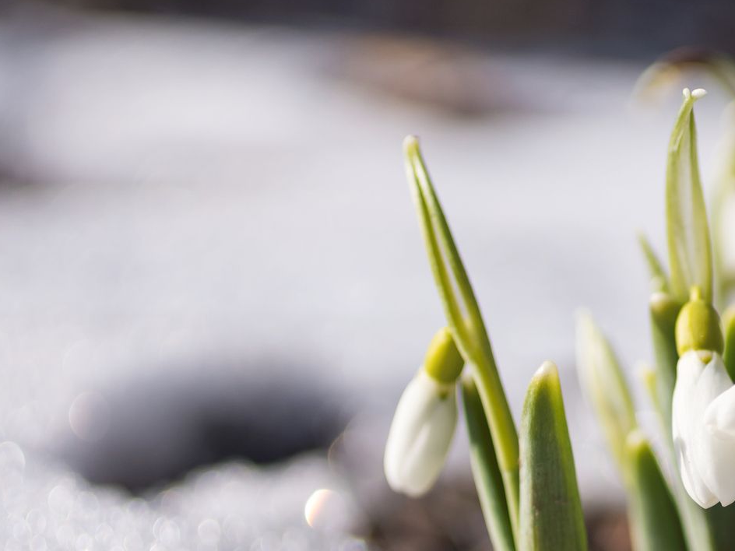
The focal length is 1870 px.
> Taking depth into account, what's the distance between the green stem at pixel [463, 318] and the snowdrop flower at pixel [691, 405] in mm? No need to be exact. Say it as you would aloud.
Thirty-three millimetres
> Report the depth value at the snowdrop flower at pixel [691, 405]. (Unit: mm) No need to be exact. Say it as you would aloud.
Two hundred six millimetres
